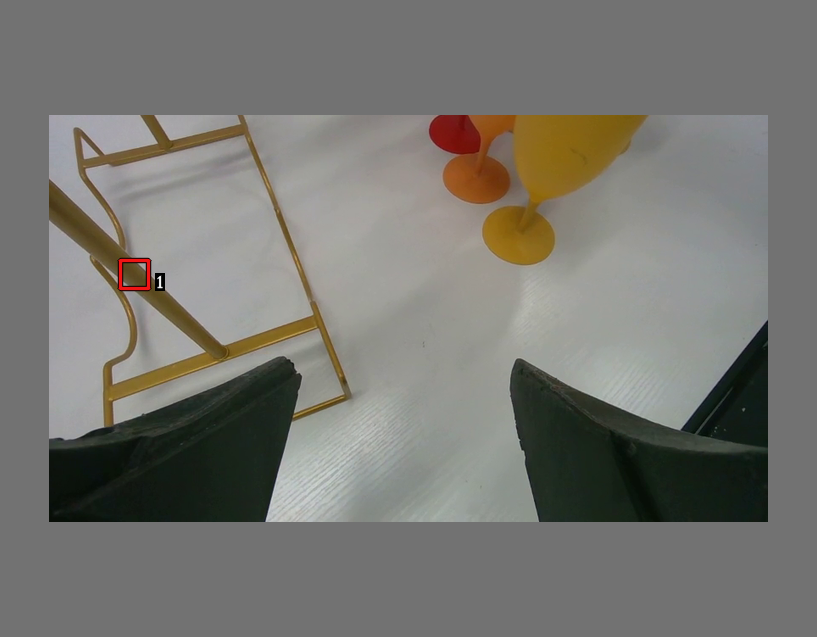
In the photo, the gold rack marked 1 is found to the left of the gripper.
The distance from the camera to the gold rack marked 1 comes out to 16.5 cm.
